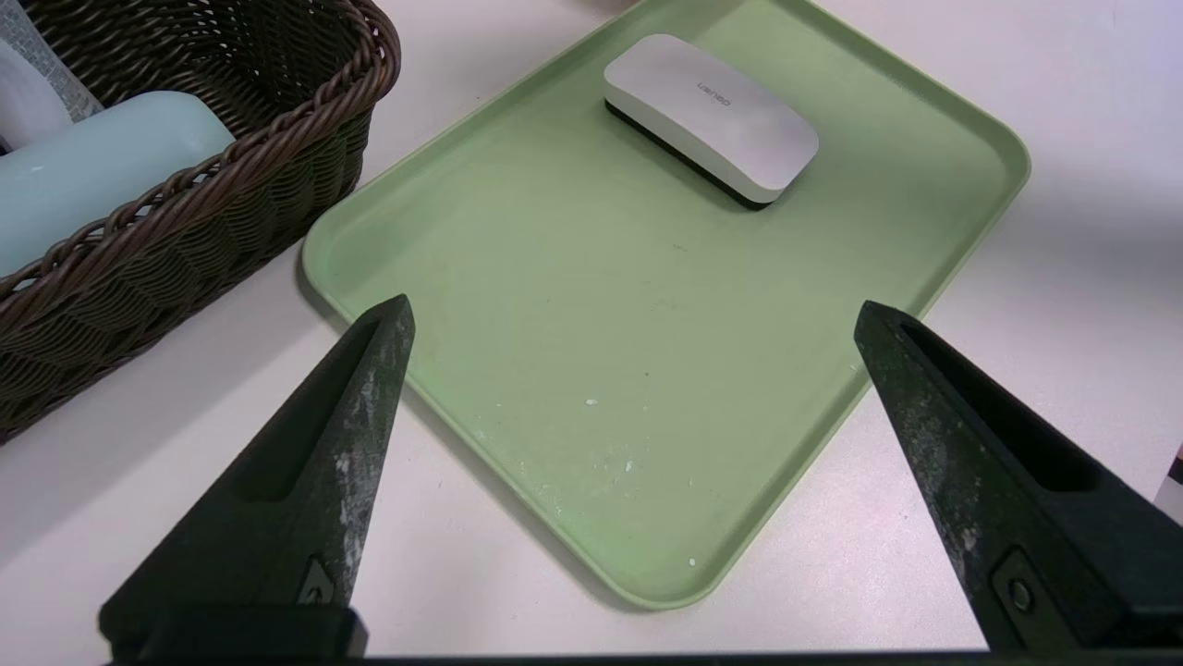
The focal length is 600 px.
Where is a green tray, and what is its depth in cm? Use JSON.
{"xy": [639, 368], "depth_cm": 30.3}
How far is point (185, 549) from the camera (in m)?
0.066
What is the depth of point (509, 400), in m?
0.291
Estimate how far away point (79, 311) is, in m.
0.228
